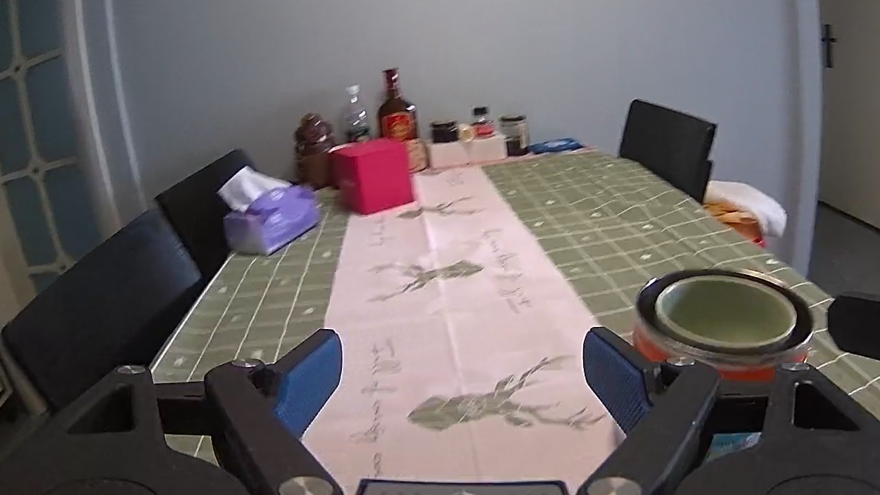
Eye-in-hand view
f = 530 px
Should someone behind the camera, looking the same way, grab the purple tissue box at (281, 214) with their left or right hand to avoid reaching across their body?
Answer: Left
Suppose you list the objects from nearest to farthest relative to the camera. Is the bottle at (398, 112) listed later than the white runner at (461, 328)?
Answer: Yes
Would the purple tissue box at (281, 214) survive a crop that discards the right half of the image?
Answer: Yes
